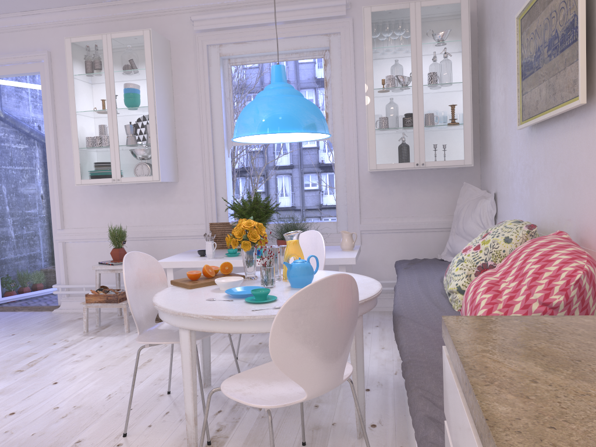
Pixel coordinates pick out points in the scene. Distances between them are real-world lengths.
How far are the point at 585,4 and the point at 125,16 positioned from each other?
407 centimetres

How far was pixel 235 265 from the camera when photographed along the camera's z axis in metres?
3.80

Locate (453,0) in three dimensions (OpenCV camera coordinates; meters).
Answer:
(1.20, -1.72, 3.99)

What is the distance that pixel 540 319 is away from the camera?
103 centimetres

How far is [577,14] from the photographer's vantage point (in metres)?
1.97

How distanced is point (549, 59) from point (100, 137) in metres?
3.65

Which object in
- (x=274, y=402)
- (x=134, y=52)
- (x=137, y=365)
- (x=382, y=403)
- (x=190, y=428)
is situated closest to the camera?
(x=274, y=402)

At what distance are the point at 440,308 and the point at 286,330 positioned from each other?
127cm

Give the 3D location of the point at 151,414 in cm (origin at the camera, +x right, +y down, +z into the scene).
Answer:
(-76, 98, 266)

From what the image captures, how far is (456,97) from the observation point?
4.04 meters

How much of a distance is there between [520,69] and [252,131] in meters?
1.50

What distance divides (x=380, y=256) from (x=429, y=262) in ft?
1.93

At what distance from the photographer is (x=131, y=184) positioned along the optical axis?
4972 millimetres

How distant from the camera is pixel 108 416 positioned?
105 inches

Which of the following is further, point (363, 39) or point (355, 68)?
point (355, 68)

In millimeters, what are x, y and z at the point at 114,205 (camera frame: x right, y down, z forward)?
(-1780, -173, 5019)

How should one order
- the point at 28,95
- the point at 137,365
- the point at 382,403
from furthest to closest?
1. the point at 28,95
2. the point at 382,403
3. the point at 137,365

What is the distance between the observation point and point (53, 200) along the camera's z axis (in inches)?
204

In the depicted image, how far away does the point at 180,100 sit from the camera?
4.83 m

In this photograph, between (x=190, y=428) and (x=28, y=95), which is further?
(x=28, y=95)

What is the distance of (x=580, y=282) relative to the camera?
1761 mm

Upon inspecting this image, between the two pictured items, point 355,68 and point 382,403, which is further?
point 355,68

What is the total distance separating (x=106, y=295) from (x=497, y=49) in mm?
3537
